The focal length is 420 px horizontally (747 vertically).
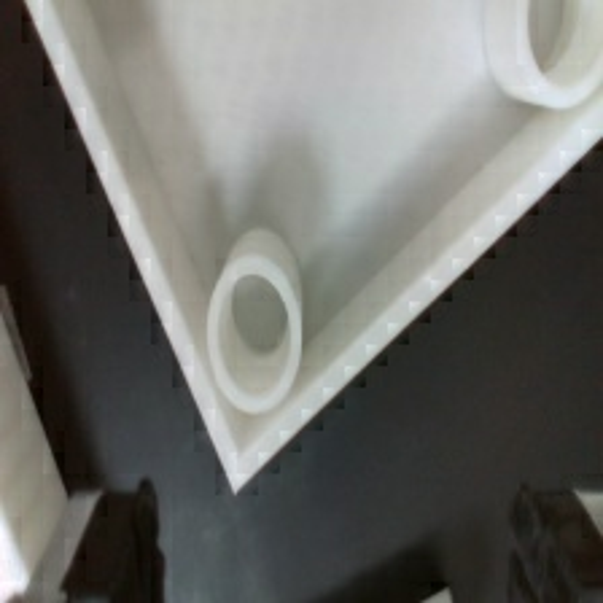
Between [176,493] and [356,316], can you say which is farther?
[176,493]

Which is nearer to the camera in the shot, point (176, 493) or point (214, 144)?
point (214, 144)

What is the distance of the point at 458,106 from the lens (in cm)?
15.9

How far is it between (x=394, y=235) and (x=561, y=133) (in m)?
0.058

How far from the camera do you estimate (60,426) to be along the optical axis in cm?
18.5

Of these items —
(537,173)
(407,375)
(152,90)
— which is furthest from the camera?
(407,375)

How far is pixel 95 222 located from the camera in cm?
17.0

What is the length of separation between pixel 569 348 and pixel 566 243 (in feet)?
0.085

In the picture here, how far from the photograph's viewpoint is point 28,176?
0.167 m

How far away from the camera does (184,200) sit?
0.541 feet

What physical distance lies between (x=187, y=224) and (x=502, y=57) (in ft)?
0.389

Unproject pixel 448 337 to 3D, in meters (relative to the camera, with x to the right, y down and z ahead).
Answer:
(0.059, 0.010, 0.177)

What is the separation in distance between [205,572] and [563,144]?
174mm

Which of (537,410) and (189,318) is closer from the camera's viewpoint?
(189,318)

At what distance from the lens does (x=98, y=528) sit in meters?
0.075

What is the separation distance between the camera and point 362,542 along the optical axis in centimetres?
19.5

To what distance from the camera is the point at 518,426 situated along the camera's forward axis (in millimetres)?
184

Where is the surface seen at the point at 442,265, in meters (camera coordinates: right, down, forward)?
(0.045, -0.006, 0.140)

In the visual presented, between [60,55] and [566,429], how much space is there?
0.208 meters

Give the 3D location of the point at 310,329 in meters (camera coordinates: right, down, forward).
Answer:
(0.002, 0.008, 0.175)

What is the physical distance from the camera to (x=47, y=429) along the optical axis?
186mm

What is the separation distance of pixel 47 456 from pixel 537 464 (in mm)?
212

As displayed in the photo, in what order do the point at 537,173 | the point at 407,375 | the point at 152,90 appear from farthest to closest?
1. the point at 407,375
2. the point at 152,90
3. the point at 537,173
